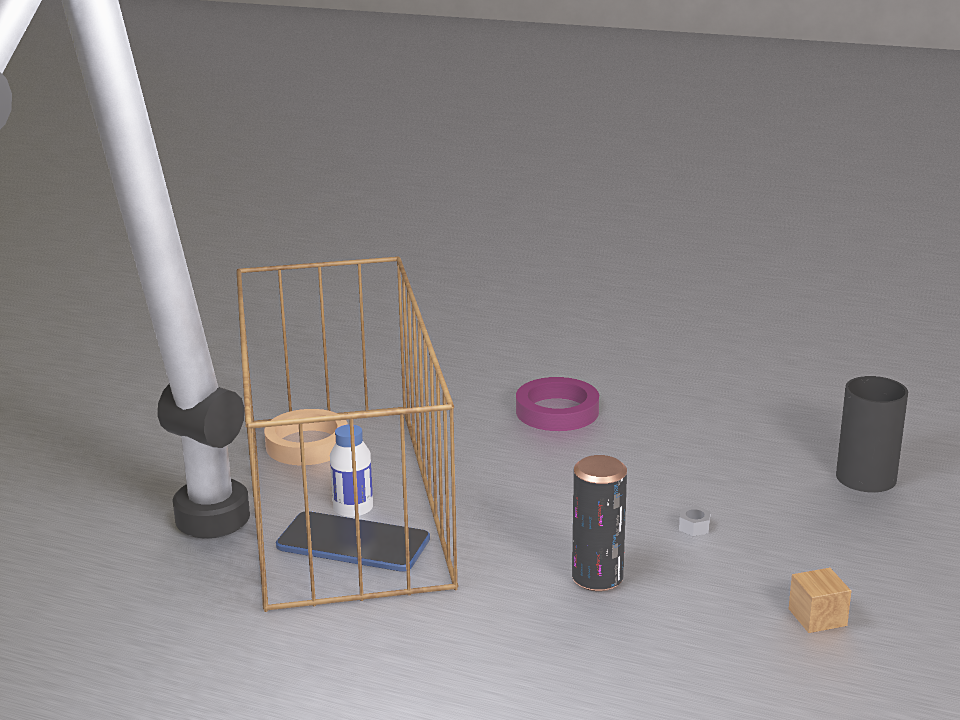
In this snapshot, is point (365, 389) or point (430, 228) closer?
point (365, 389)

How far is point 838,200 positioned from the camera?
2534 millimetres

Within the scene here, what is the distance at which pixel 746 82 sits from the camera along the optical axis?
333.5cm

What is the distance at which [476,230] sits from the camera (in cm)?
241.4

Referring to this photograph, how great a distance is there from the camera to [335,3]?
4213mm

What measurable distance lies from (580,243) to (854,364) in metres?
0.596

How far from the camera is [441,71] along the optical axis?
3.477 m

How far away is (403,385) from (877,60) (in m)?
2.208

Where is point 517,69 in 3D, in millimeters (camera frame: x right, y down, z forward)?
(94, -726, 3485)

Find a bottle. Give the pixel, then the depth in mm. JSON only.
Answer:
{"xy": [345, 475], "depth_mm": 1541}

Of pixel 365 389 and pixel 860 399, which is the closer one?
pixel 860 399

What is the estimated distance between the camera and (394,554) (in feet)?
4.843

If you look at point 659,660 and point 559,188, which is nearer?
point 659,660

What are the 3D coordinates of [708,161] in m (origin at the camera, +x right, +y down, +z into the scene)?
(0.452, -0.393, 2.761)

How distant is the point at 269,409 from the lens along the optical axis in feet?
5.922

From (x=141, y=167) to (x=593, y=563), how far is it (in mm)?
588

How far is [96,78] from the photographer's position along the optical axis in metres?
1.268

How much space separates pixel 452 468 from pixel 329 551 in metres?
0.201
